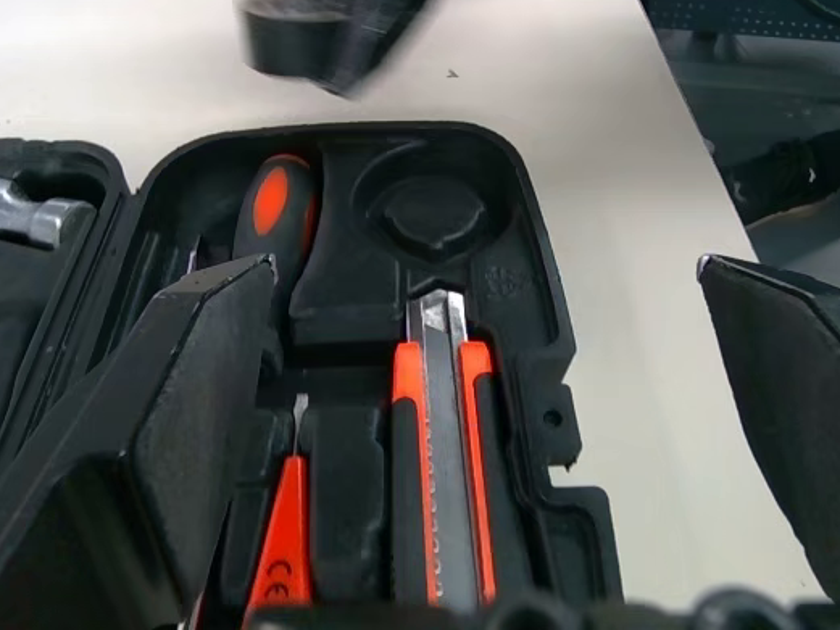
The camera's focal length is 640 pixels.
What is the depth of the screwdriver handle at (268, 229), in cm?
23.0
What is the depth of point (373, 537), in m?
0.152
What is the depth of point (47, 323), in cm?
18.8
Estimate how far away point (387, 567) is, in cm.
15.1
